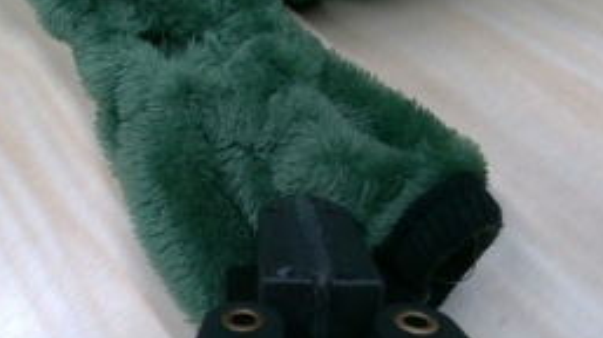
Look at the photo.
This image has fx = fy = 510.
Query: Which way should I push the plush toy @ (242, 120) to get it farther from the thick dark cuff @ (446, 228): left or right, from the camera's view?
Result: Left.
Query: If the thick dark cuff @ (446, 228) stays put and the plush toy @ (242, 120) is nudged sideways toward it, is the plush toy @ (242, 120) nudged left or right?
Result: Right.
